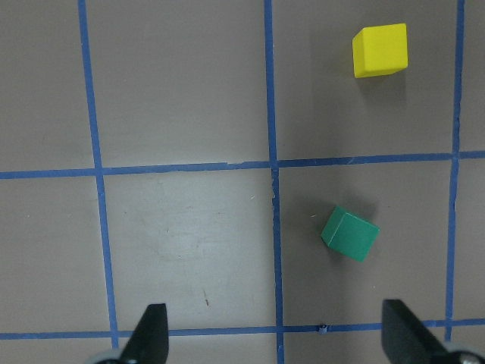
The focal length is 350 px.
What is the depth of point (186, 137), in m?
0.476
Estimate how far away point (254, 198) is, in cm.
48.8
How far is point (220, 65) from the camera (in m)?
0.459
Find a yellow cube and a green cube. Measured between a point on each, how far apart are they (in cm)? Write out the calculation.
Yellow cube: pixel (380, 47), depth ≈ 40.7 cm
Green cube: pixel (351, 235), depth ≈ 43.7 cm
Difference in the image plane ≈ 22.2 cm
Depth difference = 43.7 - 40.7 = 3.0 cm
Straight-line distance = √(difference in the image plane² + depth difference²) = √(22.2² + 3.0²) = 22.4 cm
